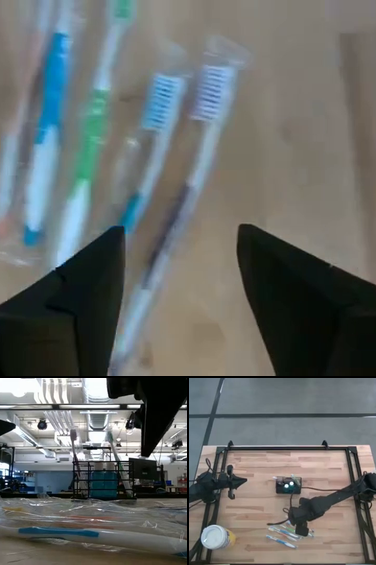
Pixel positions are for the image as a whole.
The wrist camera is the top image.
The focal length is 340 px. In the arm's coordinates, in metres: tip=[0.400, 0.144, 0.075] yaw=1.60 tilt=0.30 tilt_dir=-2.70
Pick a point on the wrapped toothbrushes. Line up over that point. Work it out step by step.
Wrapped toothbrushes: at (90, 156)
Spot straight below the gripper: (193, 205)
Offset right in the picture ≈ -0.057 m
Offset up in the picture ≈ 0.028 m
Picture right, in the arm's axes = (cos(yaw), sin(yaw)) = (cos(1.60), sin(1.60)) = (-0.029, 1.000)
Picture up, in the arm's axes = (-sin(yaw), cos(yaw)) = (-1.000, -0.029)
Move = offset right · picture right + offset up · picture up = -0.057 · (-0.029, 1.000) + 0.028 · (-1.000, -0.029) = (-0.026, -0.058) m
Goal = tip + move = (0.400, 0.144) + (-0.026, -0.058) = (0.374, 0.086) m
Distance to move = √((-0.026)² + (-0.058)²) = 0.064 m
Lined up before the move (within 0.02 m)? 0.064 ≥ 0.02, so no
